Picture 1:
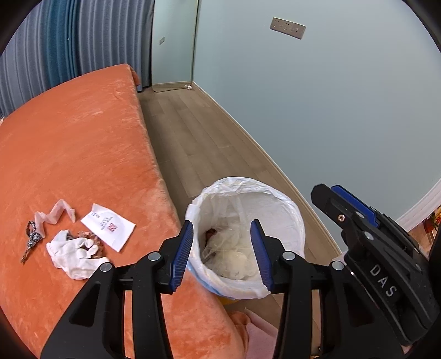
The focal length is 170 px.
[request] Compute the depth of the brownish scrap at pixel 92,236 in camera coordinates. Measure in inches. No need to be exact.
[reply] 10 inches
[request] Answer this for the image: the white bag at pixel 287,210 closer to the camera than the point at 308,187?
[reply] yes
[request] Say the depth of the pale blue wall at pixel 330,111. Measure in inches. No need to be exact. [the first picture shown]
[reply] 26 inches
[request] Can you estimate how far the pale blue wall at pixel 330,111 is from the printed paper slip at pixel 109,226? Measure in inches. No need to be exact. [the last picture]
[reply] 38 inches
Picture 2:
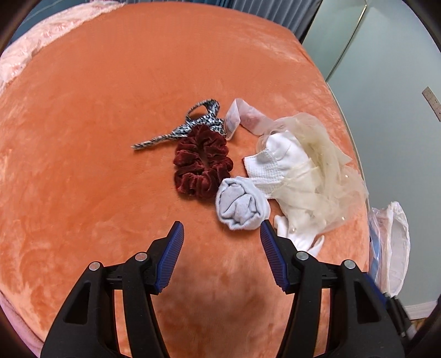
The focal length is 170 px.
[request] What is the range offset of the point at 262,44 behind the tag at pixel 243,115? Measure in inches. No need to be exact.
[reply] 9 inches
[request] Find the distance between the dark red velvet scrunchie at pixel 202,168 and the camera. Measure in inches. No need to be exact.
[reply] 8 inches
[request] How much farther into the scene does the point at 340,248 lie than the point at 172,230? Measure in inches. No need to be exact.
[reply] 4 inches
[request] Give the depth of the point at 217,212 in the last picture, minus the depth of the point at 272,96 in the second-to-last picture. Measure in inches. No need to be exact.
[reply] -31 inches
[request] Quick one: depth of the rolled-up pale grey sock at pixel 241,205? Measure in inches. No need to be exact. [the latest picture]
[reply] 6 inches
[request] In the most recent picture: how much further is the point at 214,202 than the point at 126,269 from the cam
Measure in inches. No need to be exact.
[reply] 5 inches
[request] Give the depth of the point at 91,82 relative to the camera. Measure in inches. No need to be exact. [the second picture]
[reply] 9 inches
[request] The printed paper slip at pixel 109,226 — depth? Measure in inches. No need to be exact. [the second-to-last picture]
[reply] 11 inches
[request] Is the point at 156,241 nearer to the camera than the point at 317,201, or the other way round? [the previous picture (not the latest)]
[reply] the point at 317,201
